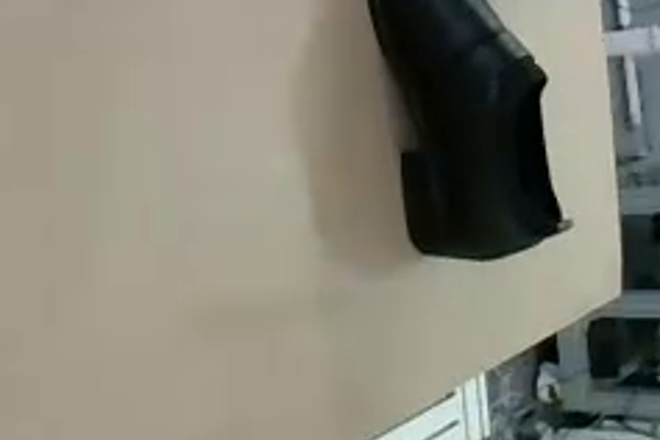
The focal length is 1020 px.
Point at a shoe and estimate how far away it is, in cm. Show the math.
Position in the image: (474, 179)
Edge pixels: (391, 67), (523, 44)
Apparent span = √((523 - 391)² + (67 - 44)²) = 134 px
Real span ≈ 8.7 cm
Depth = focal length · real span / apparent span = 1020 · 8.7 / 134 = 66.2 cm
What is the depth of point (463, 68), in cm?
60.8
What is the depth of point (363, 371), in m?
0.643
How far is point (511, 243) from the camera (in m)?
0.649
